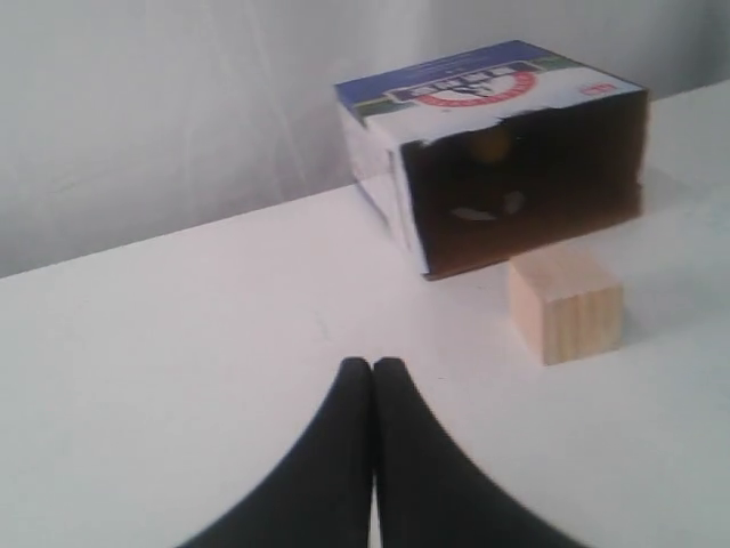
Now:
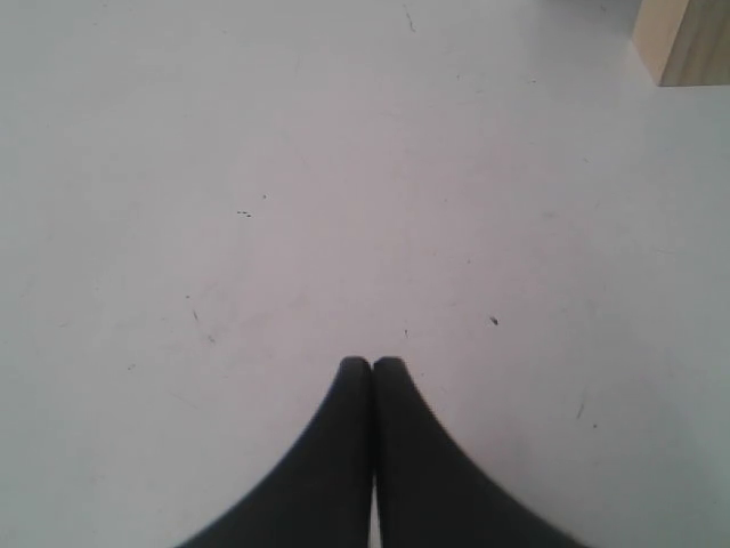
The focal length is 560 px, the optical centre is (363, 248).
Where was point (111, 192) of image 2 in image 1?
out of view
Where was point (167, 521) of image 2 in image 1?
out of view
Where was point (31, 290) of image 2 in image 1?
out of view
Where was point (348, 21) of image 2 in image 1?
[269, 334]
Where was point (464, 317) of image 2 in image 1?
out of view
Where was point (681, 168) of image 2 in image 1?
[574, 462]
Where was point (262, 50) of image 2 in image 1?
[193, 382]
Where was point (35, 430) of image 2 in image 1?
out of view
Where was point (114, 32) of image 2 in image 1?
[51, 384]
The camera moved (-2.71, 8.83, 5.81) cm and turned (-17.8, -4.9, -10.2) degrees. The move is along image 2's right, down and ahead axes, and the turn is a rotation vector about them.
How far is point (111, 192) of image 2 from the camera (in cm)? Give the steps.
Same point in image 1: out of view, so can't triangulate
Depth ≈ 32.1 cm
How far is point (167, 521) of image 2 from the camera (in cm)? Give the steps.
Same point in image 1: out of view, so can't triangulate
Depth ≈ 20.1 cm
